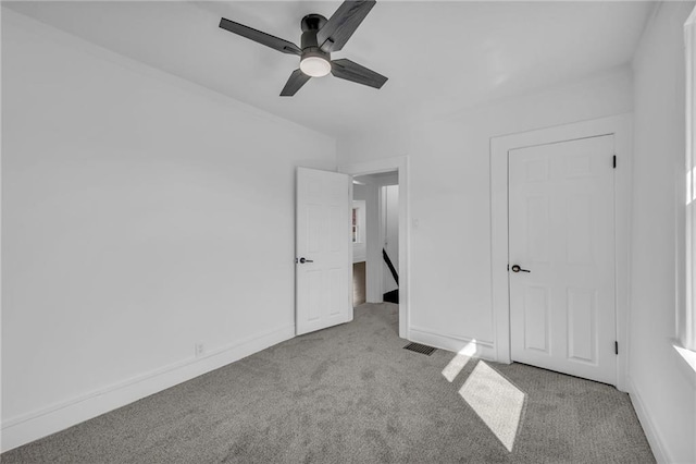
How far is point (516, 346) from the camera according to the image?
2.82m

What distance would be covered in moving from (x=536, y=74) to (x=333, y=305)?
10.4 ft

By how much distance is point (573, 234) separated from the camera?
2.54 meters

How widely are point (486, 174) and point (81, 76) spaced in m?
3.35

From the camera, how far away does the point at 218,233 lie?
2848mm

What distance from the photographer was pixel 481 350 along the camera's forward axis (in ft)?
9.78

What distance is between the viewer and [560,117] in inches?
102

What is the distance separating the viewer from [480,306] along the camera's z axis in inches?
118

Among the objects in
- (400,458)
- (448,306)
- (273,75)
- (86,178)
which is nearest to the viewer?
(400,458)

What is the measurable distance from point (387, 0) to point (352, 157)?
7.78ft

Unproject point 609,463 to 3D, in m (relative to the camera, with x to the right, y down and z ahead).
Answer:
(1.42, 1.25, 1.62)

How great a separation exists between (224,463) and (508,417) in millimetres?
1791

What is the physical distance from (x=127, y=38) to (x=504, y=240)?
3379mm

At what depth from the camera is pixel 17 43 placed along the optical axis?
1803 mm

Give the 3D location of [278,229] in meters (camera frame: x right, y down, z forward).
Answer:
(-0.79, -0.03, 3.44)

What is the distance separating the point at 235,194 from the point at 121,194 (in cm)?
96

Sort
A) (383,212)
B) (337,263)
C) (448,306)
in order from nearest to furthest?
(448,306), (337,263), (383,212)

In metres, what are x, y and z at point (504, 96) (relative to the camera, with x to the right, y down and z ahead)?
(1.45, -1.26, 2.79)

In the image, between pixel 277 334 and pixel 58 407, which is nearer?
pixel 58 407

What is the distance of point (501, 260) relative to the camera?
2.87 m

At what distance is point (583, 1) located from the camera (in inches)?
65.3

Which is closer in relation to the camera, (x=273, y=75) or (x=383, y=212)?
(x=273, y=75)

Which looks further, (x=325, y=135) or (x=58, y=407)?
(x=325, y=135)
